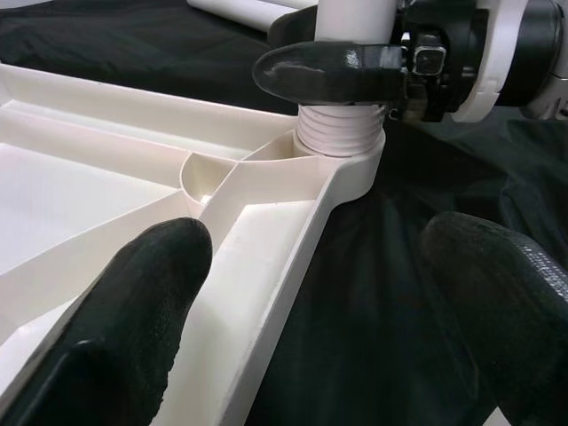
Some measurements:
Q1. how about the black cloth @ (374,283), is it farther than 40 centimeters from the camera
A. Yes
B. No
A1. B

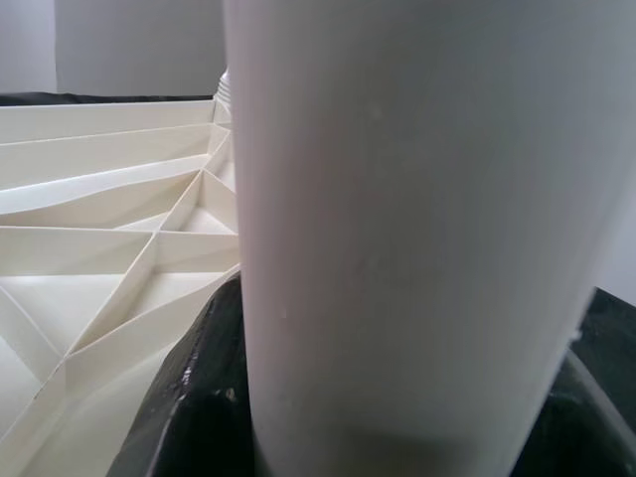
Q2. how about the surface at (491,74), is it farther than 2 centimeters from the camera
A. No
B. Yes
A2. B

